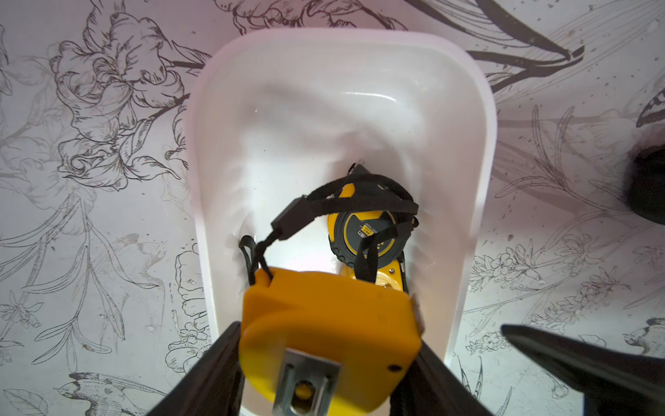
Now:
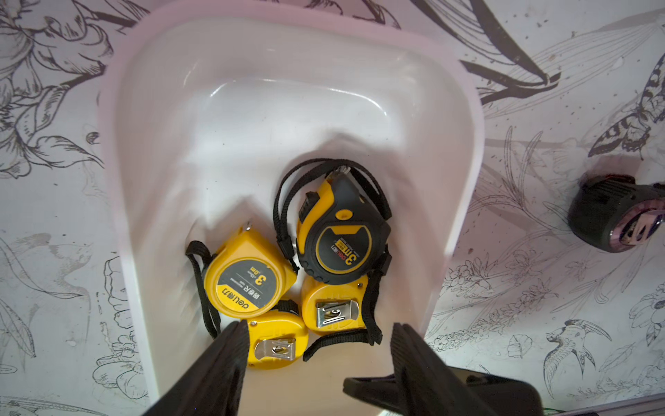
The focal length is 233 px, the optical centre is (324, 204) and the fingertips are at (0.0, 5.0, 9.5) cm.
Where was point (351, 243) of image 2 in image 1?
[376, 227]
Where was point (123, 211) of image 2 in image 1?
[199, 202]
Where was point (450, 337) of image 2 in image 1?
[500, 334]
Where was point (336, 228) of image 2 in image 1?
[360, 214]
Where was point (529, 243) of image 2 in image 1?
[580, 227]
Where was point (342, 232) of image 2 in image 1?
[366, 217]
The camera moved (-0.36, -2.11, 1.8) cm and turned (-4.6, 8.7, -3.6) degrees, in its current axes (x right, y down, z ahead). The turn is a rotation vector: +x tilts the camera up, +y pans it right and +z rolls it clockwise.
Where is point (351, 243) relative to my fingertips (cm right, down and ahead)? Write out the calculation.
In image 1: (376, 227)
Lens distortion: small
Without the rotation = (376, 227) rotated by (4.6, -8.7, 3.6) degrees = (339, 210)
Shift in y = 210 - 243 = -33 px
Pixels from centre = 210 - 204 = 6 px
Depth = (focal length * move down - pixels from centre * move ahead) / shift = (233 * (-2.11) - 6 * 1.8) / (-33) = (-491.63 - 10.8) / (-33) = -502.43 / (-33) = 15.2 cm
Right of the camera: about 1.8 cm
Down from the camera: about 2.3 cm
From the fingertips = (right, down, depth) - fingertips = (1.8, 2.3, 15.2) - (0.0, 5.0, 9.5) = (1.8, -2.7, 5.7) cm
Would the fingertips close on that exact spot? no
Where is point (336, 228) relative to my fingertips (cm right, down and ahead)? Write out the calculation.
In image 1: (360, 214)
Lens distortion: small
Without the rotation = (360, 214) rotated by (4.6, -8.7, 3.6) degrees = (324, 196)
Shift in y = 196 - 228 = -32 px
Pixels from centre = 196 - 204 = -8 px
Depth = (focal length * move down - pixels from centre * move ahead) / shift = (233 * (-2.11) - (-8) * 1.8) / (-32) = (-491.63 - (-14.4)) / (-32) = -477.23 / (-32) = 14.9 cm
Right of the camera: about 0.7 cm
Down from the camera: about 1.4 cm
From the fingertips = (right, down, depth) - fingertips = (0.7, 1.4, 14.9) - (0.0, 5.0, 9.5) = (0.7, -3.6, 5.4) cm
Would the fingertips close on that exact spot? no
